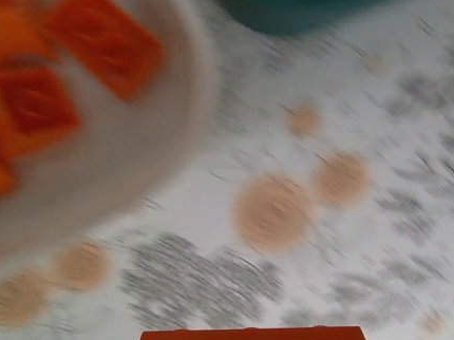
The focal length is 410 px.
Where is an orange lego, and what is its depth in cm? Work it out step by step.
Position in the image: (105, 38)
Opposite edges: (84, 64), (127, 15)
Size in pixels = sqrt((127 - 84)^2 + (64 - 15)^2) = 65 px
Actual size: about 3.0 cm
Distance from the camera = focal length * actual size / size in pixels = 410 * 3.0 / 65 = 18.9 cm
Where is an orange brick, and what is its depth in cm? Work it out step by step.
Position in the image: (29, 112)
Opposite edges: (11, 70), (44, 146)
Size in pixels = sqrt((44 - 11)^2 + (146 - 70)^2) = 83 px
Actual size: about 3.6 cm
Distance from the camera = focal length * actual size / size in pixels = 410 * 3.6 / 83 = 17.8 cm
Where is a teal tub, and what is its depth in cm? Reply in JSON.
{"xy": [268, 10], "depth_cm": 15.7}
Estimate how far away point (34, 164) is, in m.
0.211
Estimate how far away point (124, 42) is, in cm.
19.0
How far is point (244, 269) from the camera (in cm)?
22.4
